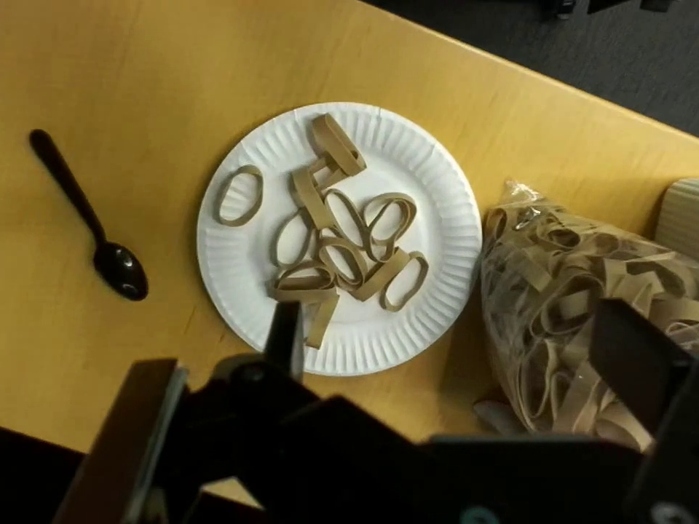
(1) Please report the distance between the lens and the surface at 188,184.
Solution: 16.9 inches
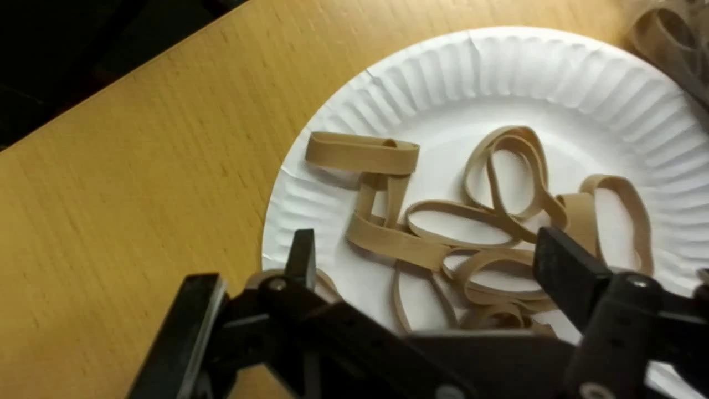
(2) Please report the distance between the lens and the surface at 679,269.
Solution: 7.6 inches
